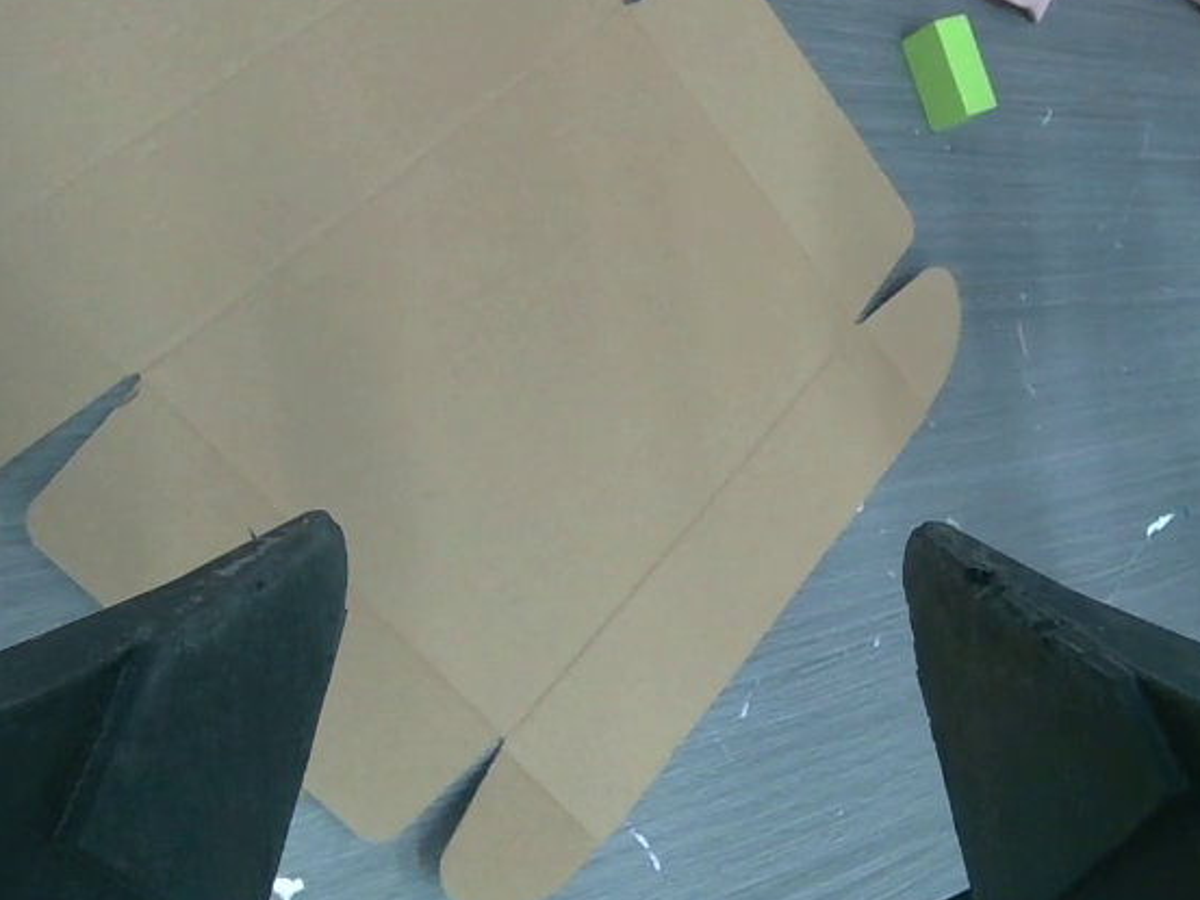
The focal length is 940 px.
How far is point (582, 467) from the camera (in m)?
0.376
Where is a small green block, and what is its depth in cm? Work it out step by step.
Pixel: (940, 48)
Opposite edges: (932, 22), (965, 121)
Apparent size = √((965 - 932)² + (121 - 22)²) = 104 px
Actual size ≈ 5.2 cm
Depth = focal length × actual size / apparent size = 940 × 5.2 / 104 = 47.0 cm
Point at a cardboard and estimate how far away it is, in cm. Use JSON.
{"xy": [463, 217], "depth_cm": 36.1}
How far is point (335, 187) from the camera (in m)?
0.339
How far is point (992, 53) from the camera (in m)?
0.519
